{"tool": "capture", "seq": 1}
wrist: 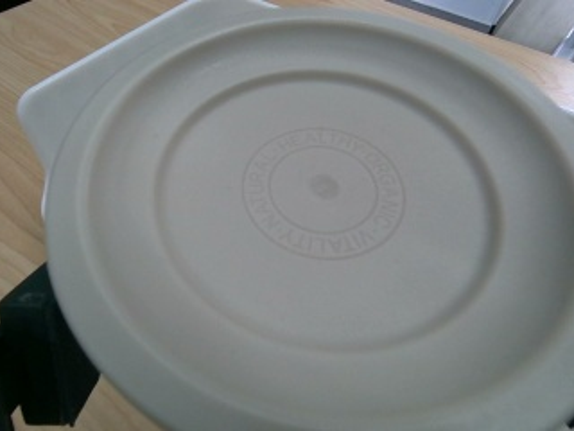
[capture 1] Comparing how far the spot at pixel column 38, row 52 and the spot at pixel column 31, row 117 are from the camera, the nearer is the spot at pixel column 31, row 117.
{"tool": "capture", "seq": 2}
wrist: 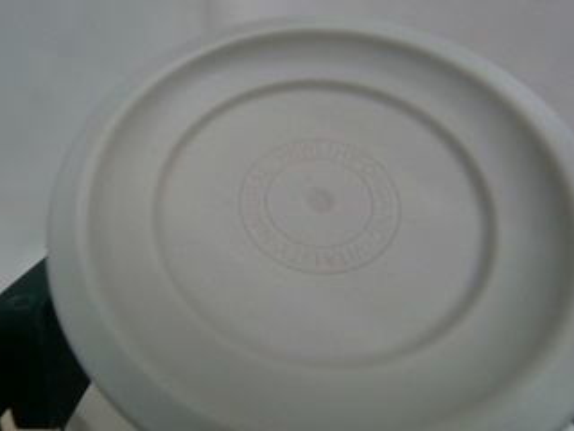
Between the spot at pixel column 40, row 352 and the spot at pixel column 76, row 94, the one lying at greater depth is the spot at pixel column 76, row 94.
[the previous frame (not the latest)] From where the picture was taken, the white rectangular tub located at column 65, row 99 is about 6 inches away.
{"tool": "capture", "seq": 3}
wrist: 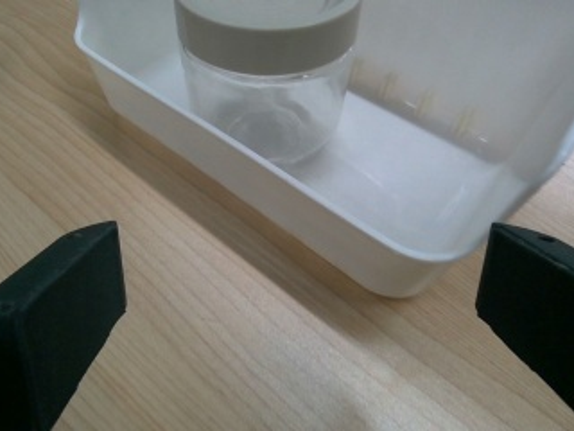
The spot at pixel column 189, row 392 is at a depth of 6 inches.
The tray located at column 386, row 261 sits 6 inches from the camera.
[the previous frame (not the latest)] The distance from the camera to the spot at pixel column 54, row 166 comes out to 5 inches.
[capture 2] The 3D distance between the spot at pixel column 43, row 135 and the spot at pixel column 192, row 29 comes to 3 inches.
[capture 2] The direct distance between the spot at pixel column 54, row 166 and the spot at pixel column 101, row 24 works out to 2 inches.
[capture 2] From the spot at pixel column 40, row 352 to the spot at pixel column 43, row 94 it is 4 inches.
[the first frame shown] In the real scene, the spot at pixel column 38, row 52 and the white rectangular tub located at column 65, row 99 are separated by 9 inches, point to point.
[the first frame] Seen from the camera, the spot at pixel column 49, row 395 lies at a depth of 3 inches.
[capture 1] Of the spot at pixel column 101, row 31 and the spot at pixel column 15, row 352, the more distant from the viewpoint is the spot at pixel column 101, row 31.
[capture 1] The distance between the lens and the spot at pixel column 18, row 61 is 12 inches.
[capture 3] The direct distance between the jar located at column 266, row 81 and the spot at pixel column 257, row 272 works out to 3 inches.
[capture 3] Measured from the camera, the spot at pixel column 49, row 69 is 10 inches away.
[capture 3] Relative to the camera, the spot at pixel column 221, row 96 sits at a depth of 7 inches.
